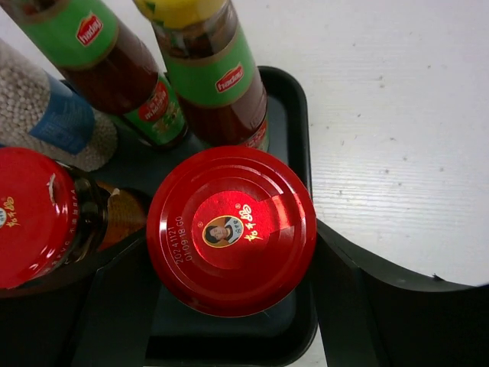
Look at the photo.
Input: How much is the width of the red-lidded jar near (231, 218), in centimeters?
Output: 5.9 cm.
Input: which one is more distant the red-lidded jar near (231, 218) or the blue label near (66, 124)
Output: The blue label.
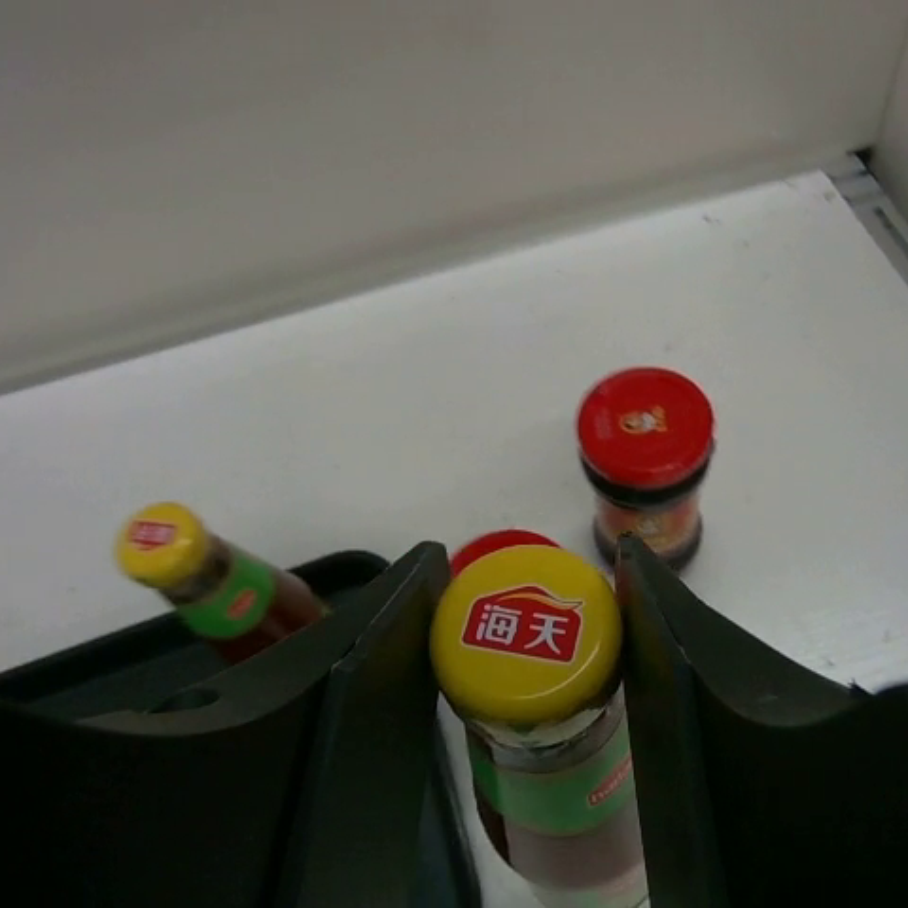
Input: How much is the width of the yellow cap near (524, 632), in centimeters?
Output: 3.0 cm.
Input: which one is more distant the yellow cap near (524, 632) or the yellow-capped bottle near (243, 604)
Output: The yellow-capped bottle.
